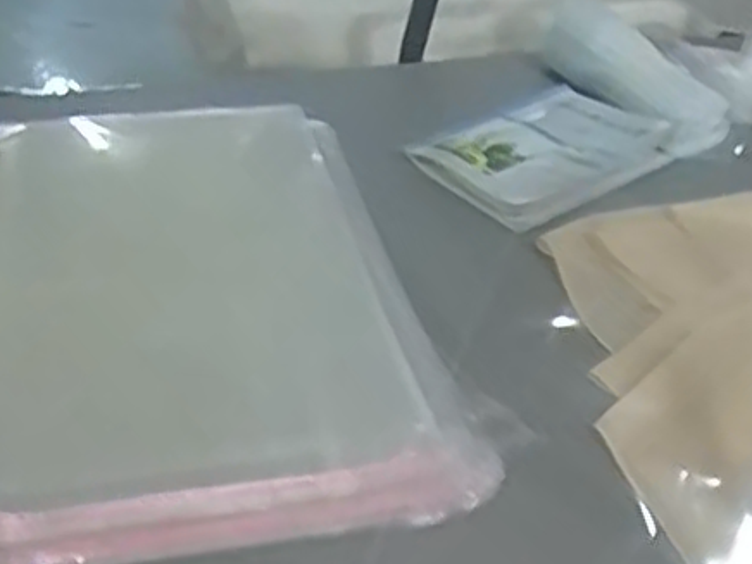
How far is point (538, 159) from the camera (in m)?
0.894
